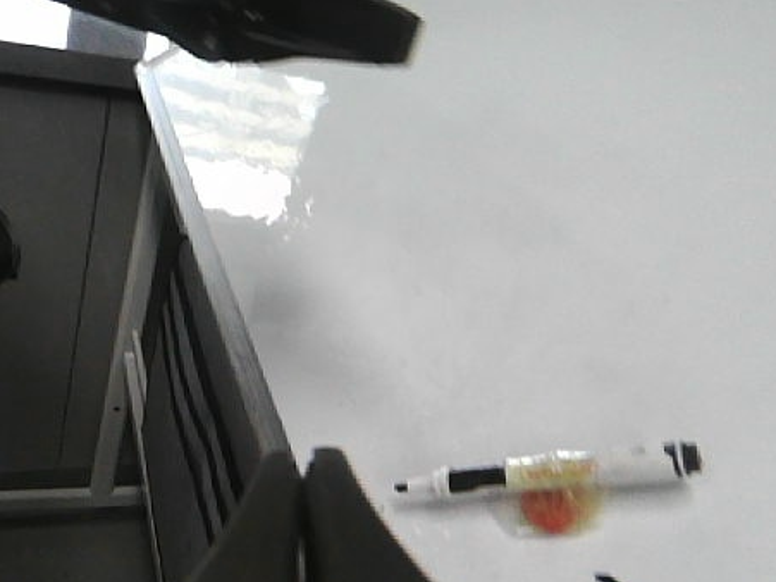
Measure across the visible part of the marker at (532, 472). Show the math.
Physical span ≈ 14.3 cm
Endpoints: (396, 482), (701, 461)
Span in pixels = √((701 - 396)² + (482 - 461)²) = 306 px
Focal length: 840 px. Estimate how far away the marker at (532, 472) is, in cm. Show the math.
Depth = focal length · physical span / span in pixels = 840 · 14.3 / 306 = 39.3 cm
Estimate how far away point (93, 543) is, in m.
1.374
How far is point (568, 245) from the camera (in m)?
0.481
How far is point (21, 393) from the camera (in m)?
1.273
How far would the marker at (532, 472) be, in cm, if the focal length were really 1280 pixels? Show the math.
Depth = focal length · physical span / span in pixels = 1280 · 14.3 / 306 = 59.8 cm
